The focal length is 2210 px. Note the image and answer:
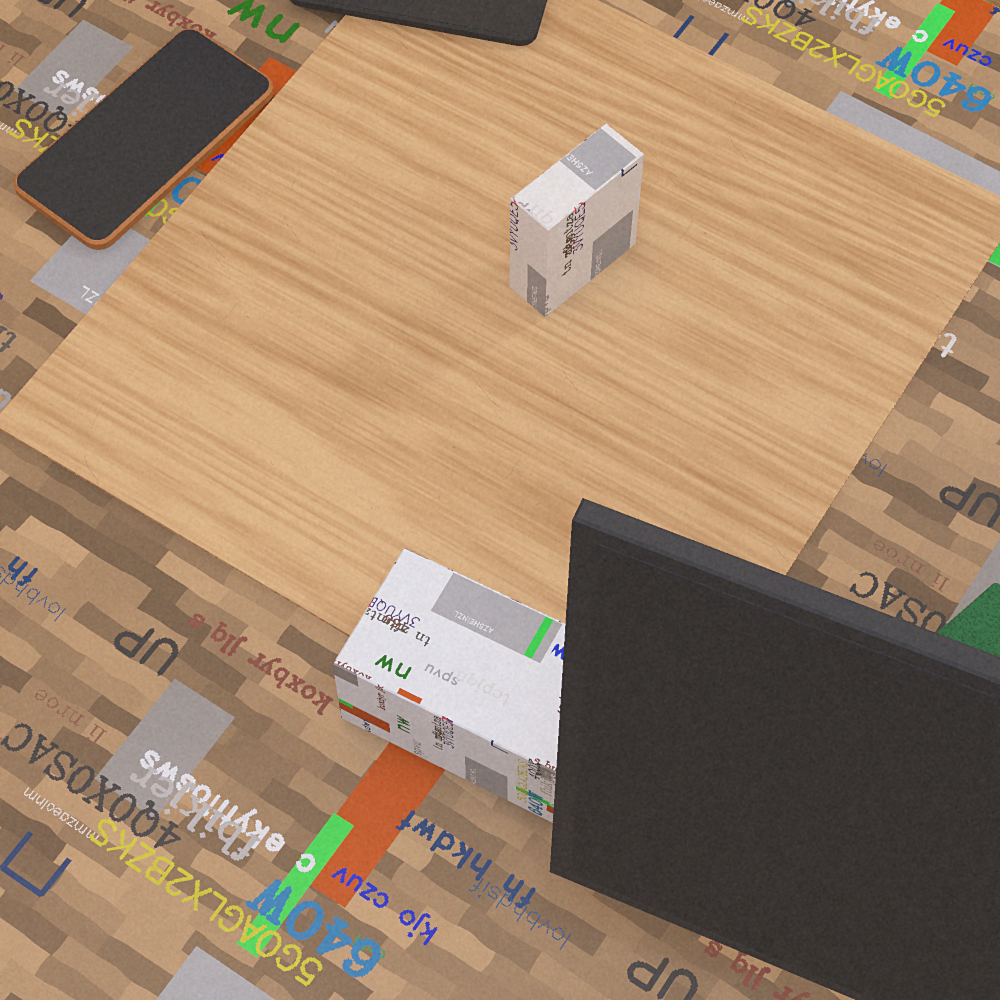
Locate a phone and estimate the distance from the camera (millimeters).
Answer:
(143,138), 1247 millimeters

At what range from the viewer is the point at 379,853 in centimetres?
105.5

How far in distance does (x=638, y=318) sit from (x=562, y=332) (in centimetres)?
4.2

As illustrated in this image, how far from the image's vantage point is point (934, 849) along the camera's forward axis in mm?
725

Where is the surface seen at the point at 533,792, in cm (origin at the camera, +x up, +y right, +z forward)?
(-13.7, 1.6, 103.8)

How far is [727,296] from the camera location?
1204mm

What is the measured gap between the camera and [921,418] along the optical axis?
1170 mm

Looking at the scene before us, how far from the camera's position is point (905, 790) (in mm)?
696

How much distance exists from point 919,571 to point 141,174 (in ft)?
1.578

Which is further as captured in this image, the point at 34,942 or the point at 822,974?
the point at 34,942

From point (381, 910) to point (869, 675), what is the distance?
1.498 ft

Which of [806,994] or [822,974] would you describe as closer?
[822,974]

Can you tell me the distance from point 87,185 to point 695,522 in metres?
0.391

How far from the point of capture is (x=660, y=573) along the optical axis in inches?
25.23

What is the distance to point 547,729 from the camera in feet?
3.320

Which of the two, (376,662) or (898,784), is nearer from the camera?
(898,784)

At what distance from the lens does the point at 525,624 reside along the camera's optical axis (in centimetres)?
103.7

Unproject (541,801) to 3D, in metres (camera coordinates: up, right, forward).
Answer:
(-0.142, 0.020, 1.042)
